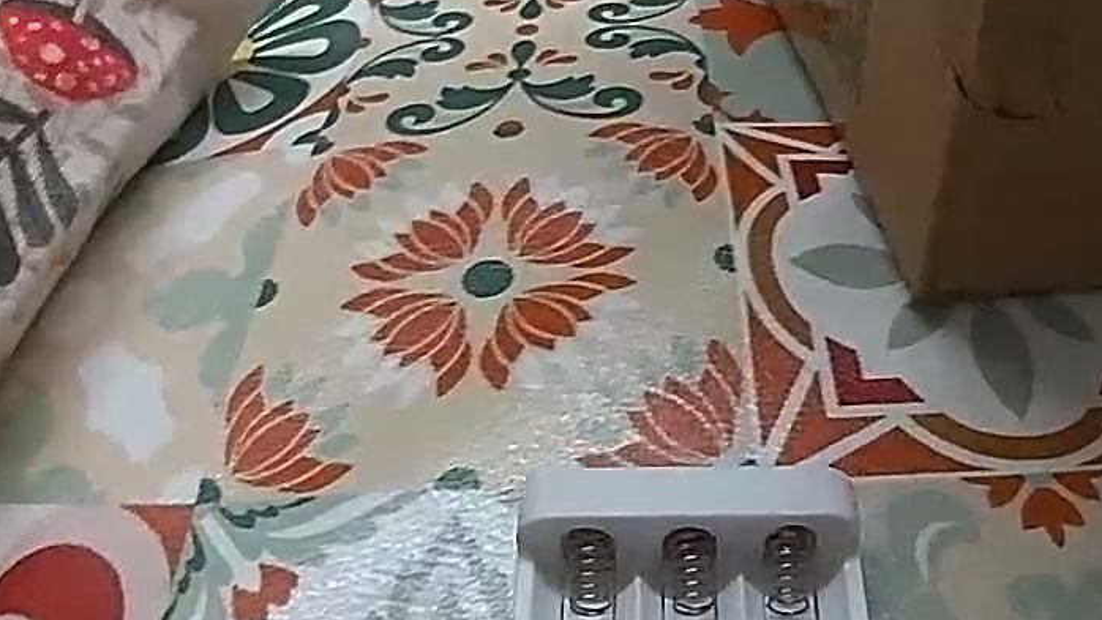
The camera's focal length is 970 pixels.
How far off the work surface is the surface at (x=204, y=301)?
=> It's 0 mm up.
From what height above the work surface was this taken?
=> The camera is at 122 mm.
